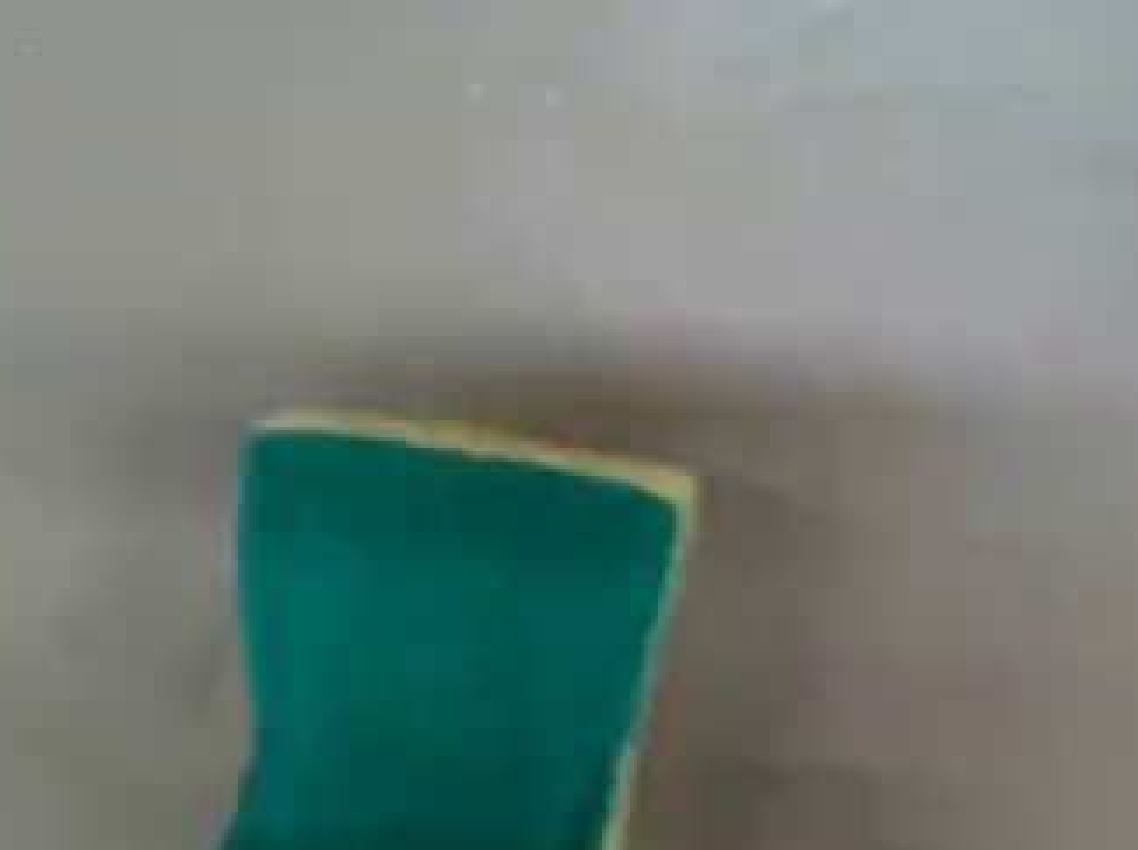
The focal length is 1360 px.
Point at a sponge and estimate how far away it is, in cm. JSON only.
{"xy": [456, 585], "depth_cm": 21.3}
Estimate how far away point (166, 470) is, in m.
0.236
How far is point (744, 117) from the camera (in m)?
0.220
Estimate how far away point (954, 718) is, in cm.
24.2
